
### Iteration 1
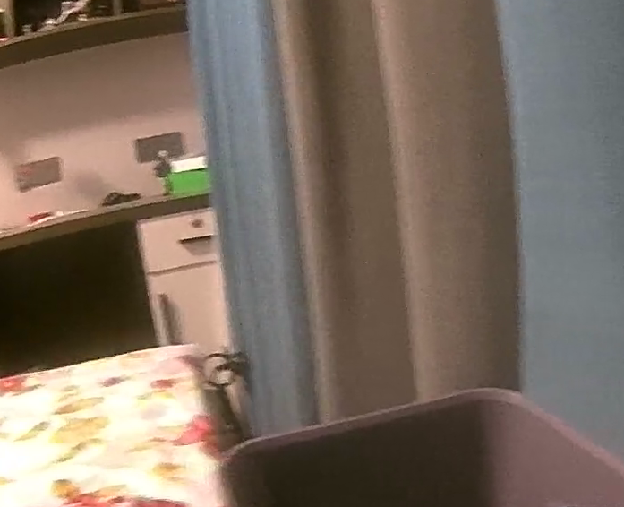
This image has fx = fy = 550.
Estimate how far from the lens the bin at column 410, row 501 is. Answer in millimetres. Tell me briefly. About 391 millimeters.
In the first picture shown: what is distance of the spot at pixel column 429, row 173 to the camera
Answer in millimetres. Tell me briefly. 421 millimeters.
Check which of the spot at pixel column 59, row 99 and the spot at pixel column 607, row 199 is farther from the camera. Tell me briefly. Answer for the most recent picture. Probably the spot at pixel column 59, row 99.

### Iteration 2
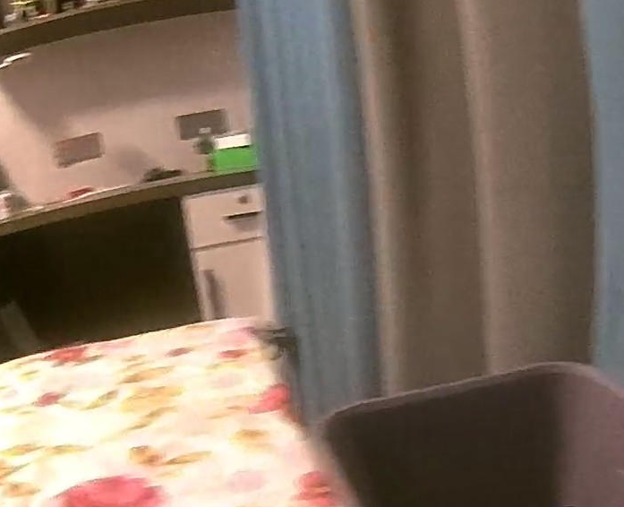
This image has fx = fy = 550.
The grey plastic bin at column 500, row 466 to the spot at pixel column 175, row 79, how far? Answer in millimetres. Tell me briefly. Close to 1896 millimeters.
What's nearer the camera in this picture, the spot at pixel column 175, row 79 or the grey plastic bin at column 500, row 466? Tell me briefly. the grey plastic bin at column 500, row 466
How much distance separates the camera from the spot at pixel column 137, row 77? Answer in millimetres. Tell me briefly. Looks like 1941 millimeters.

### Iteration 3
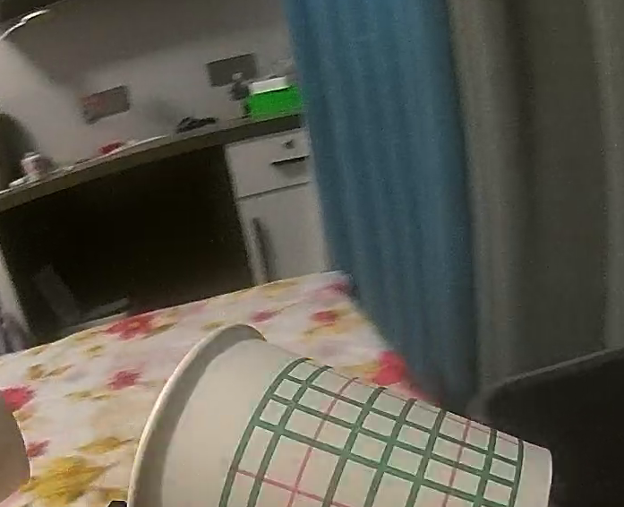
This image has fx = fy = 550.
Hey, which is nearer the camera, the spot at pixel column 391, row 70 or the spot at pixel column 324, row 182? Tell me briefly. The spot at pixel column 391, row 70.
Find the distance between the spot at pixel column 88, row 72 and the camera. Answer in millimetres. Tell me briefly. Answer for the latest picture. 1813 millimeters, roughly.
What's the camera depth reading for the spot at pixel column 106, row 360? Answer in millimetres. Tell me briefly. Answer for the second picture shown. About 654 millimeters.
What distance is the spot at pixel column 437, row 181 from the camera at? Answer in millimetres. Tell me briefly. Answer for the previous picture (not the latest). I'd estimate 521 millimeters.
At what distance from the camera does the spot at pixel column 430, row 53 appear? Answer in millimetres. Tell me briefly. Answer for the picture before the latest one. 495 millimeters from the camera.
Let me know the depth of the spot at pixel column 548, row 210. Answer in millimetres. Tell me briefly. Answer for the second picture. Close to 415 millimeters.
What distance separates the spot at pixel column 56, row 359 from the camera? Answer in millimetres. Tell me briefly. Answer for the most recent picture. The spot at pixel column 56, row 359 sits about 612 millimeters away.
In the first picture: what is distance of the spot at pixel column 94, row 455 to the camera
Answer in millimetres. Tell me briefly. Close to 445 millimeters.
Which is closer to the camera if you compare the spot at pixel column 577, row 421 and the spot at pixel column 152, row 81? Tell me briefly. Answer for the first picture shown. Looks like the spot at pixel column 577, row 421.
